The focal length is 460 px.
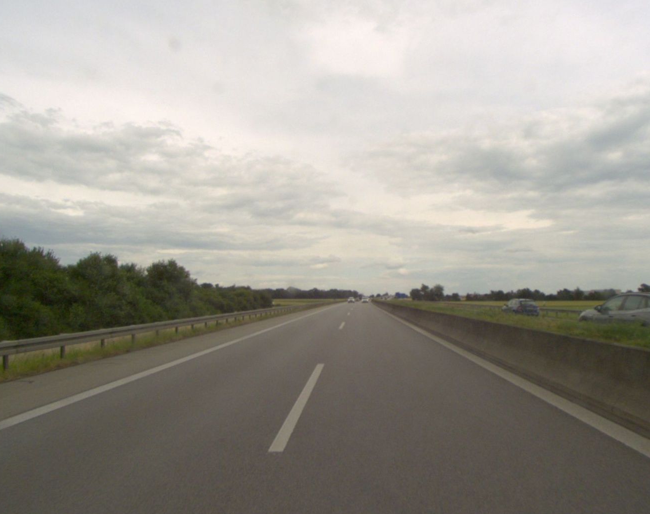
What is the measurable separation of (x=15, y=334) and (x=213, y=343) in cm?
2885

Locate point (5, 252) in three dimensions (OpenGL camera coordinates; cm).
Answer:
(-3021, 16, -4537)

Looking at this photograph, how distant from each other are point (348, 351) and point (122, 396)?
689cm

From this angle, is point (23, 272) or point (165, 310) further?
point (165, 310)

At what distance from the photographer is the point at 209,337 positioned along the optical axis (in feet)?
66.0

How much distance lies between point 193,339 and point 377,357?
10.1m

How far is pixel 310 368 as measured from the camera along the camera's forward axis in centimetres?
1055

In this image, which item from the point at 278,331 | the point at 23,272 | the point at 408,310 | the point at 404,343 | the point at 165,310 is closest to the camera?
the point at 404,343

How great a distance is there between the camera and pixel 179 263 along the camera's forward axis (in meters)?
79.4

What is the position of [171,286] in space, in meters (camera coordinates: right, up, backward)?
(-23.80, -4.87, -72.96)

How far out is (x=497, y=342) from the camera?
1043cm

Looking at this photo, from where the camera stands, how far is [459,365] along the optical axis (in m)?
10.1

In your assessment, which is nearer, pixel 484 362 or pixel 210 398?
pixel 210 398

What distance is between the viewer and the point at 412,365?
10.3m

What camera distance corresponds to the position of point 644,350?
6.13m

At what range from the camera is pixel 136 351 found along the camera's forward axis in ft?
49.6

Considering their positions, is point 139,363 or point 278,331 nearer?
point 139,363

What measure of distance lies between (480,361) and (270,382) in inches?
201

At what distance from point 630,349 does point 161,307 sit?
6238cm

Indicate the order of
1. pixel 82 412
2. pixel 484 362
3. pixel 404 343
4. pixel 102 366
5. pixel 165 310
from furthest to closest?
pixel 165 310 → pixel 404 343 → pixel 102 366 → pixel 484 362 → pixel 82 412

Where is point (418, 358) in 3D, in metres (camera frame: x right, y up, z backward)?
(2.44, -2.62, -11.37)

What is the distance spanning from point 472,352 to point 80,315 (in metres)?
43.3

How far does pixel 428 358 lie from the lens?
11.3 m
